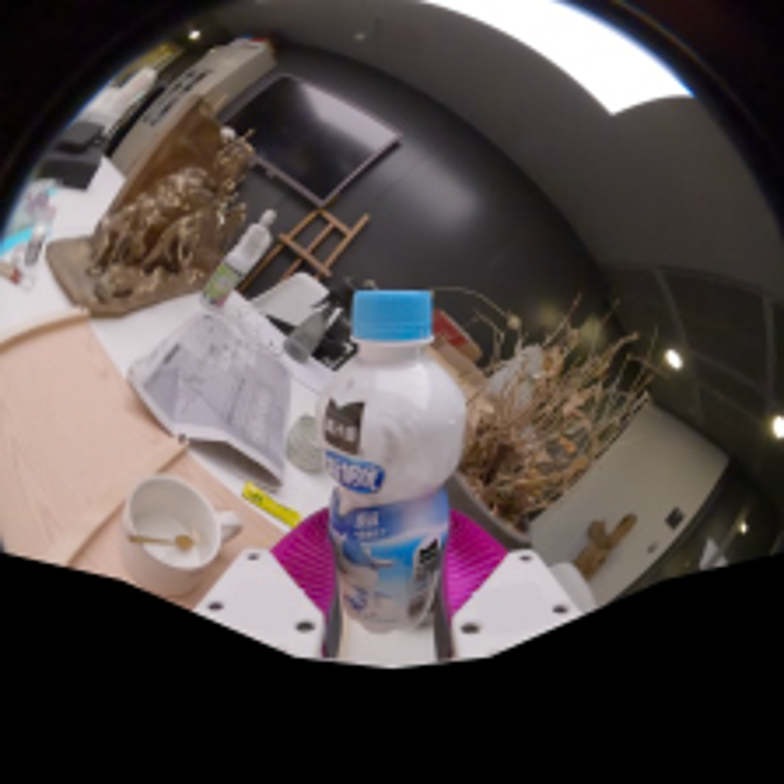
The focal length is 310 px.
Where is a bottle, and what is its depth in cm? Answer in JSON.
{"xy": [390, 421], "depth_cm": 8.8}
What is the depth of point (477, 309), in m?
2.37
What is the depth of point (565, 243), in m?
2.21
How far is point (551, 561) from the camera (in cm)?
289.7
